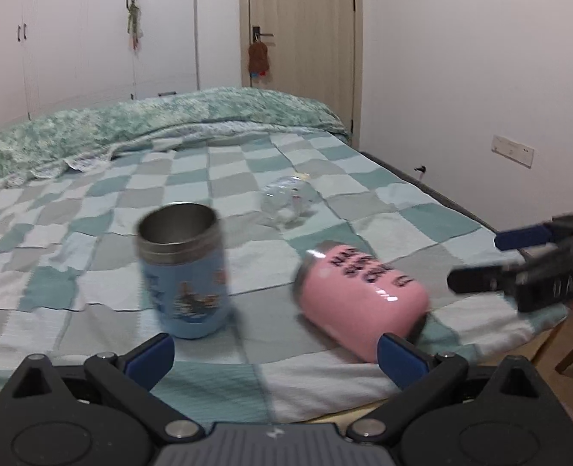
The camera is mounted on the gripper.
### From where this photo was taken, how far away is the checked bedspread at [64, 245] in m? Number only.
0.434

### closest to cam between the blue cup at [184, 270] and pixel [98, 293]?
blue cup at [184, 270]

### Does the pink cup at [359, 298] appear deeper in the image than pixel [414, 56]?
no

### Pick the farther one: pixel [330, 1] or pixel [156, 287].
pixel [330, 1]

